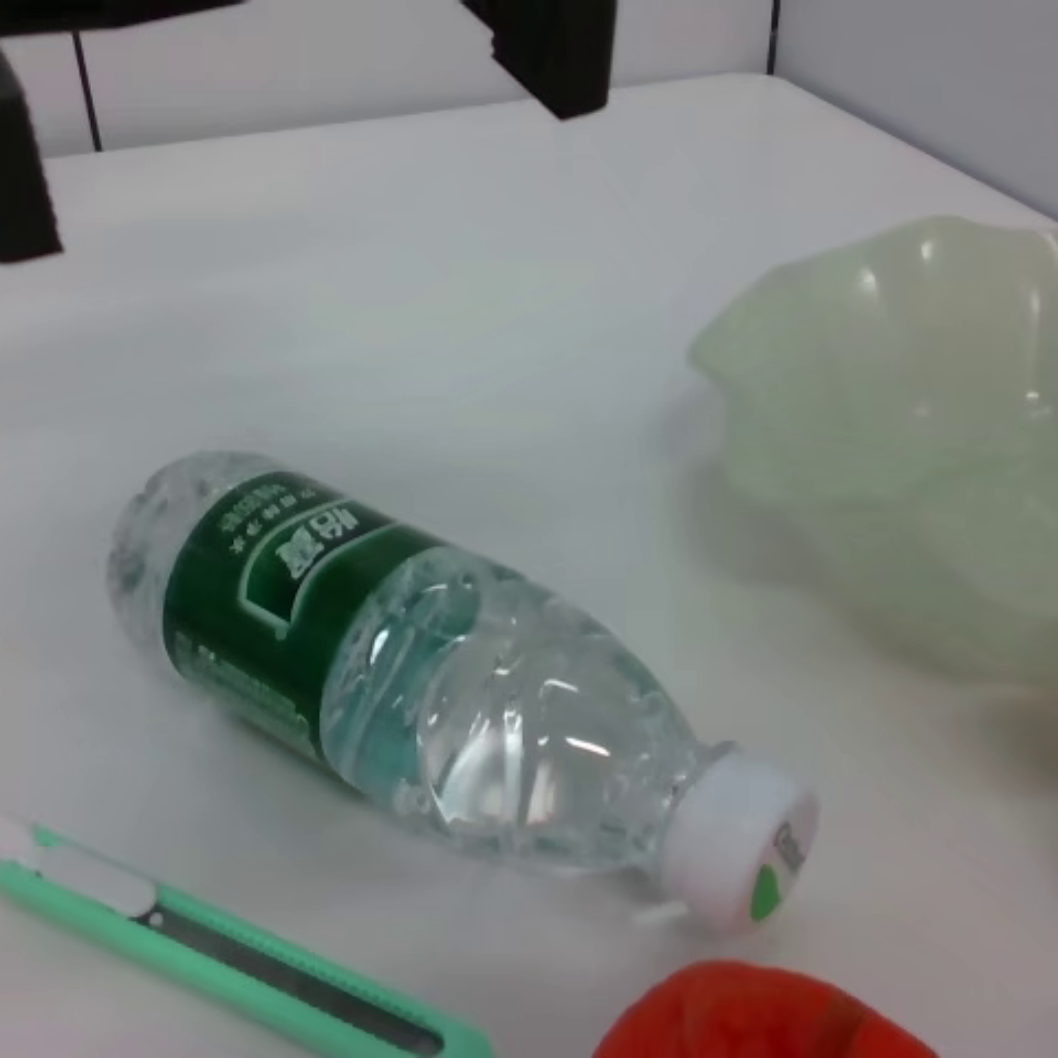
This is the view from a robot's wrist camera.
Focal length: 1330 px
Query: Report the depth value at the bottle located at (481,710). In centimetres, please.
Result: The bottle located at (481,710) sits about 27.6 cm away.
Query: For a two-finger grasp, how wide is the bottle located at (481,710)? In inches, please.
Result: Best guess: 2.3 in.
